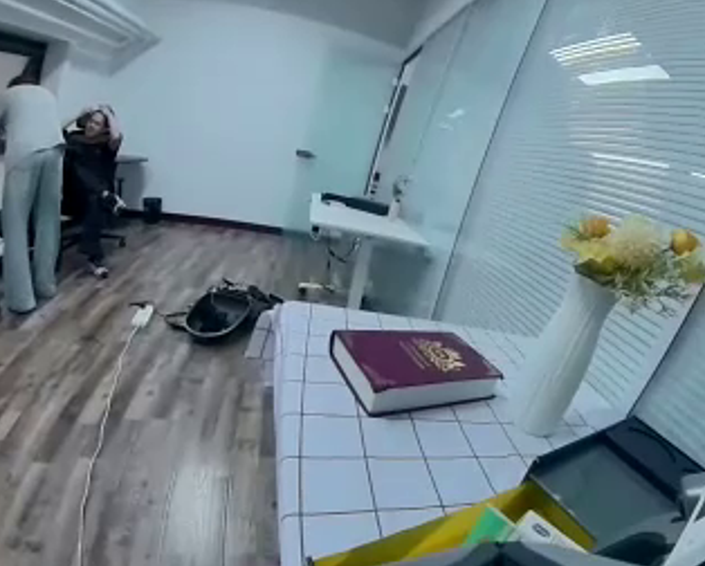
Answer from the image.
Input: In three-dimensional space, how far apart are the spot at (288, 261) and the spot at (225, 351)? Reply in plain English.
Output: Taking depth into account, the spot at (288, 261) and the spot at (225, 351) are 5.7 ft apart.
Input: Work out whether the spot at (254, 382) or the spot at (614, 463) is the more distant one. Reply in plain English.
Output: Between the spot at (254, 382) and the spot at (614, 463), the more distant from the lens is the spot at (254, 382).
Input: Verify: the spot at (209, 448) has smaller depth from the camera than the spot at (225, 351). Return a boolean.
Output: true
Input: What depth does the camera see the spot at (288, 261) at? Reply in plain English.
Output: The scene depth at the spot at (288, 261) is 11.7 ft.
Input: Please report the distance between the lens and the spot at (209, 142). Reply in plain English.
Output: From the viewpoint of this photo, the spot at (209, 142) is 13.1 ft away.
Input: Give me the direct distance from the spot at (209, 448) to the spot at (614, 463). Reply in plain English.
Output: The real-world distance between the spot at (209, 448) and the spot at (614, 463) is approximately 4.6 ft.
